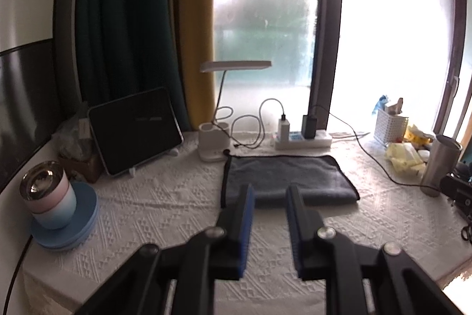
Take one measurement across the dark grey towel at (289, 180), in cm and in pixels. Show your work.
Real size ≈ 30.2 cm
Edge pixels: (222, 181), (349, 180)
Size in pixels = √((349 - 222)² + (181 - 180)²) = 127 px
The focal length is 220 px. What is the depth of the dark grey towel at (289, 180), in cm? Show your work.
Depth = focal length × real size / size in pixels = 220 × 30.2 / 127 = 52.3 cm
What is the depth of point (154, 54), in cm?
51.1
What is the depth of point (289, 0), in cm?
64.8
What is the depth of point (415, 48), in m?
0.769
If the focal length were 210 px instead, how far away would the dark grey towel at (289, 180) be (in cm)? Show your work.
Depth = focal length × real size / size in pixels = 210 × 30.2 / 127 = 49.9 cm
